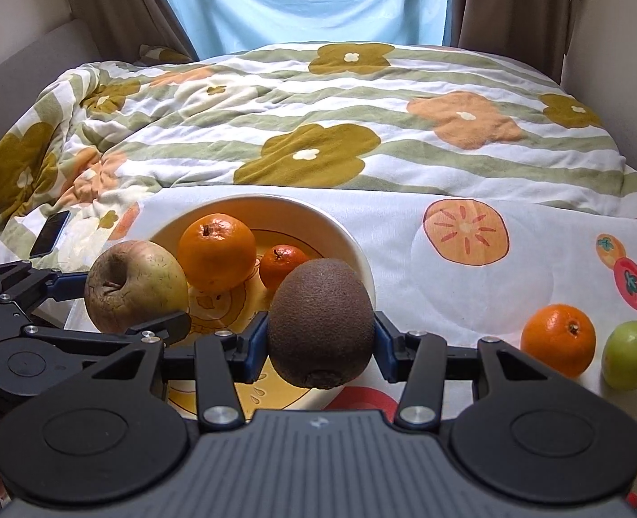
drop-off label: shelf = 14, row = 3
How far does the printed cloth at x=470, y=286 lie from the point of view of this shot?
~24.4 cm
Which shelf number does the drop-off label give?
The label gives shelf 14.
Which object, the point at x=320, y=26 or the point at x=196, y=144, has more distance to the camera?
the point at x=320, y=26
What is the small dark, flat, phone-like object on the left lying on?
It is lying on the bedding with the flower and stripe pattern.
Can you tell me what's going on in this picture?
A black and blue gripper holds a brown kiwi near a plate of fruit on a printed white cloth, with a flowery, striped bedspread behind.
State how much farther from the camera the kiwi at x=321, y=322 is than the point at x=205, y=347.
~2.6 cm
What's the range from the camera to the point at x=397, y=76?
~84.9 cm
